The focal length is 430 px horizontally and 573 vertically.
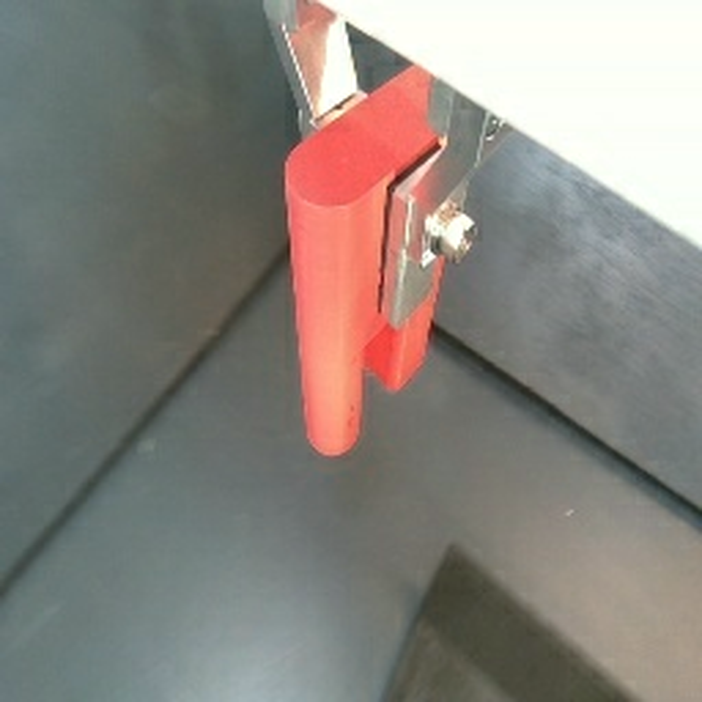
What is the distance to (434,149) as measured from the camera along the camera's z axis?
0.127 m

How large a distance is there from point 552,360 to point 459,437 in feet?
0.257

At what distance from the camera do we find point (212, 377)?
324mm

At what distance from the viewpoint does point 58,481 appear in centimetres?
26.7

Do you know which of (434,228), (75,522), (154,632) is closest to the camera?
(434,228)

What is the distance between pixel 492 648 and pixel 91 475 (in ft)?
0.845

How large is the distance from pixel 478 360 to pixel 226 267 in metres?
0.205

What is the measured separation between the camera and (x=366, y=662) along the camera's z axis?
0.804 feet

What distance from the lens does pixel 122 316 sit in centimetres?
29.0

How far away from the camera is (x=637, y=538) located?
10.97 inches

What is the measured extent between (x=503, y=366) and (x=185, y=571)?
0.243 meters

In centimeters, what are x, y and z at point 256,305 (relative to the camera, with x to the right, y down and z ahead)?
(-7.1, -3.0, 35.5)

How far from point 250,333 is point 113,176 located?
0.125 meters

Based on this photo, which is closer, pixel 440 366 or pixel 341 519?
pixel 341 519

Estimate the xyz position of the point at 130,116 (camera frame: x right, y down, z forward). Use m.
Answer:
(-0.145, -0.122, 0.291)

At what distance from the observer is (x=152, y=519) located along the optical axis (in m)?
0.278

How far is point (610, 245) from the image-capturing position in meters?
0.288

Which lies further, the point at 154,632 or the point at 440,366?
the point at 440,366

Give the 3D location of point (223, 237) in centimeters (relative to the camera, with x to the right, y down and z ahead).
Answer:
(-9.3, -6.9, 33.5)

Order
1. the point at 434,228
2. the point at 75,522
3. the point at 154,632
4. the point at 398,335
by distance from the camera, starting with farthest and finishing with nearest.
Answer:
1. the point at 75,522
2. the point at 154,632
3. the point at 398,335
4. the point at 434,228

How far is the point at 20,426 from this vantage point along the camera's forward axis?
255 millimetres

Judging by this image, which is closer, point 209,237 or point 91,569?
point 91,569

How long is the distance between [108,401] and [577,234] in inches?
13.03
